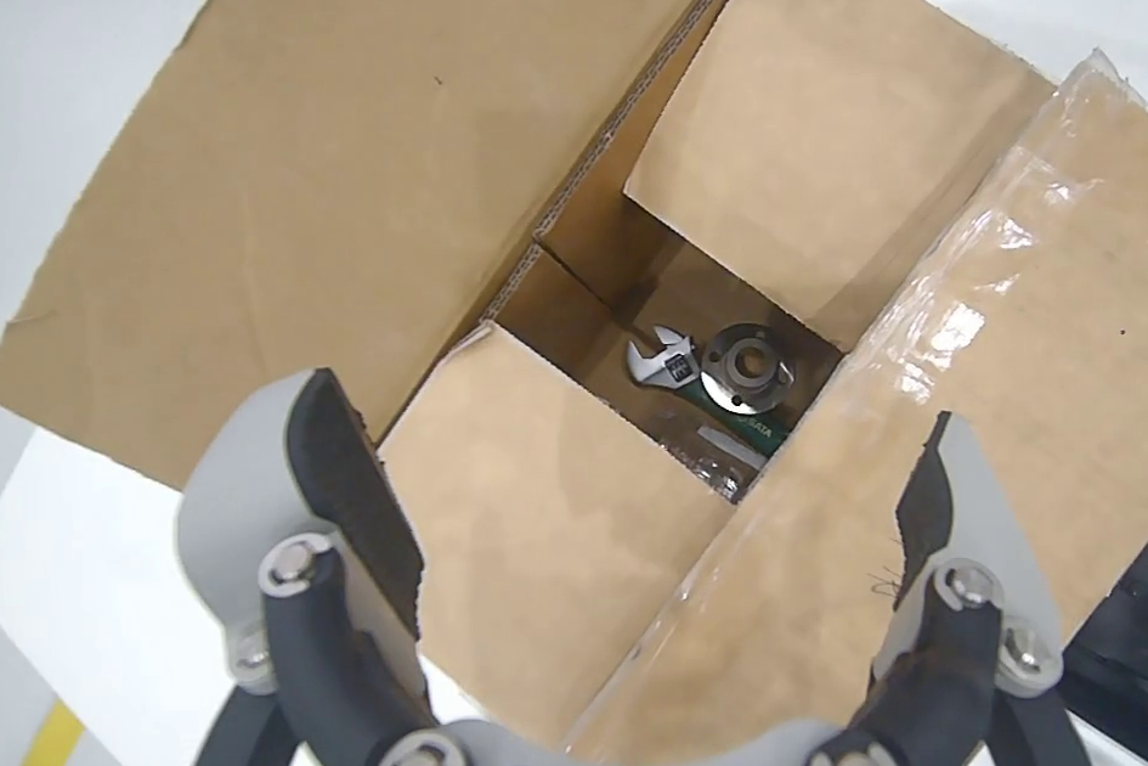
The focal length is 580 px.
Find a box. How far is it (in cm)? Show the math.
Pixel: (516, 91)
Endpoints: (206, 6), (1101, 595)
Apparent span = √((1101 - 206)² + (595 - 6)²) = 1071 px
Real span ≈ 34.3 cm
Distance from the camera = focal length × real span / apparent span = 580 × 34.3 / 1071 = 18.6 cm
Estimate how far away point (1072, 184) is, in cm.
19.0
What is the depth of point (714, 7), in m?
0.220
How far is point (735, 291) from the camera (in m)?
0.363
